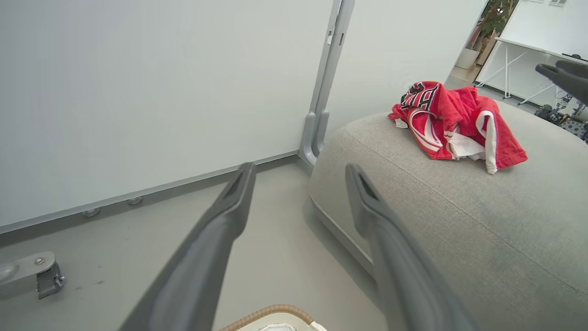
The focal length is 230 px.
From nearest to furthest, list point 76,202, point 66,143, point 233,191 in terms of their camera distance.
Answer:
point 233,191 → point 66,143 → point 76,202

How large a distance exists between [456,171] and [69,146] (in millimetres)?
774

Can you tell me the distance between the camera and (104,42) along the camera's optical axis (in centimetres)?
38.4

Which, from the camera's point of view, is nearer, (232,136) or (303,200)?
(232,136)

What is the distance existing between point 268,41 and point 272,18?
5.3 cm

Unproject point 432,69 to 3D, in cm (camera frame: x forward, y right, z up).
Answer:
(114.4, 71.2, 45.6)

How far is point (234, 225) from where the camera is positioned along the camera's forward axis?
0.080m

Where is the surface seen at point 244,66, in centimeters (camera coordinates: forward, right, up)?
(57.0, -13.1, 23.2)

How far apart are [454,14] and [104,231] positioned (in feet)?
5.047

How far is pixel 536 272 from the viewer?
0.992 feet

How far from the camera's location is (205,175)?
68.6cm

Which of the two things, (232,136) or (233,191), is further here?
(232,136)

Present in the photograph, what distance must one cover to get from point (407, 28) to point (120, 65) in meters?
0.947

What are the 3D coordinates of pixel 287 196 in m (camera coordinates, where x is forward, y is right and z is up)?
(0.774, -0.027, -0.136)

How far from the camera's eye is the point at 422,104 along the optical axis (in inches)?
18.16

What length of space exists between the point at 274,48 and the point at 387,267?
0.625 metres

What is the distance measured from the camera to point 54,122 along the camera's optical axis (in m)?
0.399

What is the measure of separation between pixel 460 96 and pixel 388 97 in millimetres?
609

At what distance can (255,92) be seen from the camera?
0.631 meters

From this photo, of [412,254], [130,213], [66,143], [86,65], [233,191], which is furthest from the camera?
[130,213]

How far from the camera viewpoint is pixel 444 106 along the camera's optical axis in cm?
42.7

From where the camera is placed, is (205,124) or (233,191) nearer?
(233,191)

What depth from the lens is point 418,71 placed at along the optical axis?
1.081m
